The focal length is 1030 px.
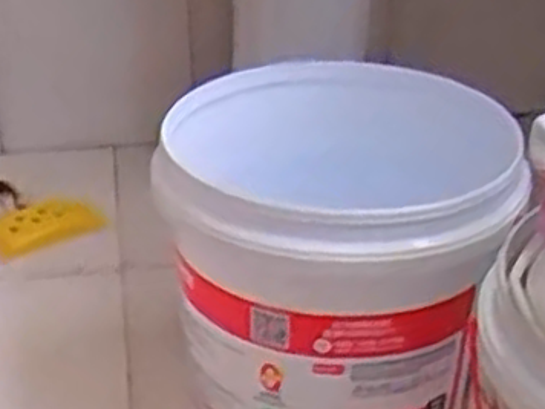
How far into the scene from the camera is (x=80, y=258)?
1091mm

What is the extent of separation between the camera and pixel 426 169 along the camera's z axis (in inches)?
34.02

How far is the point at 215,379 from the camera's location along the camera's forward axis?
763mm

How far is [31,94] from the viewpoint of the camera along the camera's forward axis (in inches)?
50.14

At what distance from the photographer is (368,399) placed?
2.352ft

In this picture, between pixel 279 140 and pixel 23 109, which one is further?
pixel 23 109

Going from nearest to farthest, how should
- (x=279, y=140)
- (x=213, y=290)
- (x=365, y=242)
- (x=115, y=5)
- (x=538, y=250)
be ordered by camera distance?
1. (x=538, y=250)
2. (x=365, y=242)
3. (x=213, y=290)
4. (x=279, y=140)
5. (x=115, y=5)

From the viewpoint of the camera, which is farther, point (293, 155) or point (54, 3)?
point (54, 3)

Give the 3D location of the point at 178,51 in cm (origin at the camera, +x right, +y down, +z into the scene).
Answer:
(-11.7, -18.9, 127.7)

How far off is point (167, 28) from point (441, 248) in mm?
689

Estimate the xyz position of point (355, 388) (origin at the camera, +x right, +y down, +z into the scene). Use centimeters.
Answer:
(5.8, 12.7, 71.3)

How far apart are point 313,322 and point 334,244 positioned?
2.56 inches

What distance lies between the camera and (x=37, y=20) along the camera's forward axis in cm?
126.8

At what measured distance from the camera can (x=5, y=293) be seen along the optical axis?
3.465 ft

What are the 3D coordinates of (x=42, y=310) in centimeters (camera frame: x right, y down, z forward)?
(-23.4, 10.7, 103.3)

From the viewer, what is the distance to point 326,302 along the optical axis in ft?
2.212

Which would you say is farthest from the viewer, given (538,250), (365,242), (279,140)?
(279,140)

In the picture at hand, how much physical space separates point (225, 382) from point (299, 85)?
263mm

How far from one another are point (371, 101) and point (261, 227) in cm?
24.4

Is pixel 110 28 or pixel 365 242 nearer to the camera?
pixel 365 242

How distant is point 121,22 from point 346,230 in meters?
0.693

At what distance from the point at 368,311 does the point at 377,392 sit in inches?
2.66

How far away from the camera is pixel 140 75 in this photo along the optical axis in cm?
128.4
